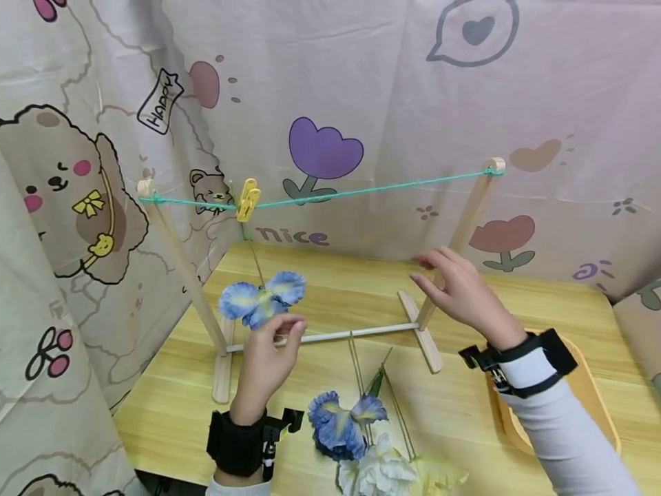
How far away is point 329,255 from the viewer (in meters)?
0.884

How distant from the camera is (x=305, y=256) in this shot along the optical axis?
0.880m

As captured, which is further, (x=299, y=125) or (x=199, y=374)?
(x=199, y=374)

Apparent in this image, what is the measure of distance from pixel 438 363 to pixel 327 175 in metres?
0.485

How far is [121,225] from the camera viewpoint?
20.98 inches

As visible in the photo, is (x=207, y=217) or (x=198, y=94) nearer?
(x=198, y=94)

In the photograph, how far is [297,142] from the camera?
60.1 centimetres

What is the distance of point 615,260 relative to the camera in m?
0.714

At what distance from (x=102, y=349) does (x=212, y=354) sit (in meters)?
0.197

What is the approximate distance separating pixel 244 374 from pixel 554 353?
345mm

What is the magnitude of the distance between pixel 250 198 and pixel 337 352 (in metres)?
0.439

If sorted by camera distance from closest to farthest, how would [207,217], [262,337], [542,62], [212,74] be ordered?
[262,337], [542,62], [212,74], [207,217]

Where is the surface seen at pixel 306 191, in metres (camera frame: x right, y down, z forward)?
(-0.052, -0.137, 0.689)

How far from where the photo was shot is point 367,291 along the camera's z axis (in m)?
0.795

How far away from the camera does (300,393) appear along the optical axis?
601 millimetres

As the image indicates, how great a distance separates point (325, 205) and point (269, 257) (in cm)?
25.5

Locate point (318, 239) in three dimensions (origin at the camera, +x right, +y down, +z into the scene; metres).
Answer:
(-0.032, -0.027, 0.852)

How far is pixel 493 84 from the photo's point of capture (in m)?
0.457

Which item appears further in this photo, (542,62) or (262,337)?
(542,62)

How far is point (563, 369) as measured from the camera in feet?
1.067

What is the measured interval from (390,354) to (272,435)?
0.351 m

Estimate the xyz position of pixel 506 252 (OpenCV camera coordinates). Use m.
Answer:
(0.425, 0.012, 0.751)

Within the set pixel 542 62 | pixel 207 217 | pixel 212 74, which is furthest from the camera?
pixel 207 217
